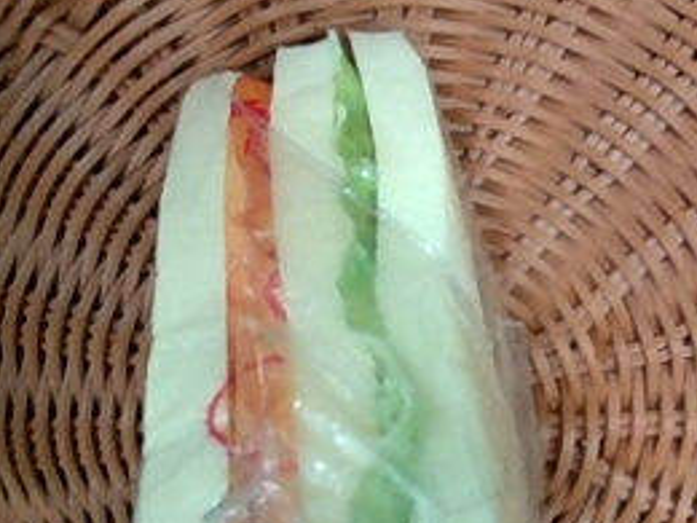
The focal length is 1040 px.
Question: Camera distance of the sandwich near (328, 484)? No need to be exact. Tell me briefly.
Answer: Close to 137 mm.

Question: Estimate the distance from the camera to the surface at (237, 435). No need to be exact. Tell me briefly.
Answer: 141 mm.

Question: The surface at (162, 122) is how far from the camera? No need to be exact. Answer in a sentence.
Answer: The camera is 218 mm from the surface at (162, 122).

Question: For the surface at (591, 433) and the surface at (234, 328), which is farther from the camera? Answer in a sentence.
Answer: The farther one is the surface at (591, 433).

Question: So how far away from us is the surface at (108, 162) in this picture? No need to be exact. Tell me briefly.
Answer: Maybe 222 mm.

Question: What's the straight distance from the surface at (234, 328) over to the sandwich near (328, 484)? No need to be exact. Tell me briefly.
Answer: About 27 mm.

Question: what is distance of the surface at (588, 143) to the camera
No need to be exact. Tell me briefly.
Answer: Approximately 207 mm.

